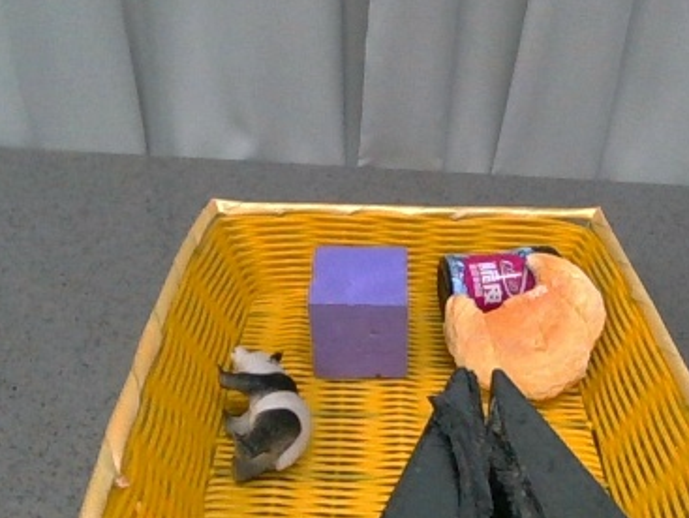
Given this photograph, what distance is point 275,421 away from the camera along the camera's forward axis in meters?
0.371

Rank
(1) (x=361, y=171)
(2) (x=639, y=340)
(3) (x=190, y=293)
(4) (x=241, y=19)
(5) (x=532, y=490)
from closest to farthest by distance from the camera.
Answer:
1. (5) (x=532, y=490)
2. (2) (x=639, y=340)
3. (3) (x=190, y=293)
4. (4) (x=241, y=19)
5. (1) (x=361, y=171)

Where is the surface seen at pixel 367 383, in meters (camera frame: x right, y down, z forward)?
(0.014, 0.075, 0.452)

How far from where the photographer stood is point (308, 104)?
0.654 meters

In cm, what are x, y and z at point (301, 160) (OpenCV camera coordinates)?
(-3.8, -9.0, 68.8)

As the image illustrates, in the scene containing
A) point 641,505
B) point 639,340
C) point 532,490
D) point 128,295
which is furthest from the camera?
point 128,295

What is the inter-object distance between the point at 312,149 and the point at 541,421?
2.000 ft

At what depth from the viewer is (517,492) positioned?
2.99 inches

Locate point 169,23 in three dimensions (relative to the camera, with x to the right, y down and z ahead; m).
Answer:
(-0.145, -0.197, 0.636)

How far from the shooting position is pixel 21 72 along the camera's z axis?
66.0 cm

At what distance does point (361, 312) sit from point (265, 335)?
3.59 inches

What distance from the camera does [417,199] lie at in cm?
64.4

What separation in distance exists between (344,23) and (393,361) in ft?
1.034

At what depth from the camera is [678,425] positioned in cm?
36.3

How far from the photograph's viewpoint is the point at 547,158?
0.667 meters

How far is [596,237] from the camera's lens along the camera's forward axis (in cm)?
49.7

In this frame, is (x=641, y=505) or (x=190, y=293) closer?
(x=641, y=505)

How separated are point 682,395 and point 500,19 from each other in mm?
357

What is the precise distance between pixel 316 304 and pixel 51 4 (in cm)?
37.8

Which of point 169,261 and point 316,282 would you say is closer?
point 316,282

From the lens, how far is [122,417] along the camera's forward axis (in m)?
0.345

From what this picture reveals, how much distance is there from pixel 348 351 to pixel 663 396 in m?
0.175

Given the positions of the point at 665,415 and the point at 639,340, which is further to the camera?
the point at 639,340
